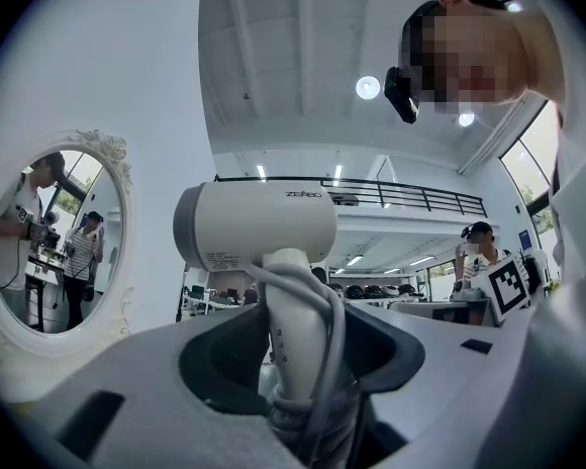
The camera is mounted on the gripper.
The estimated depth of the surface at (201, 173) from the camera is 89.7 centimeters.
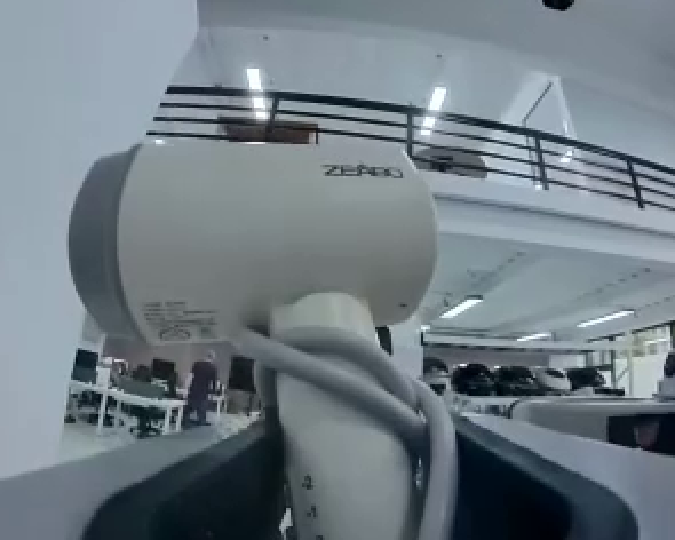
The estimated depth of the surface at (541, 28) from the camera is 344.3 centimeters.
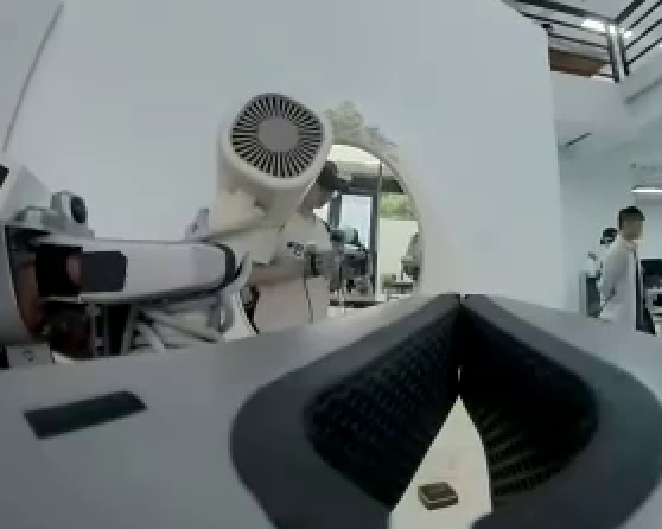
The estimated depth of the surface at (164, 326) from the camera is 19.8 centimeters.
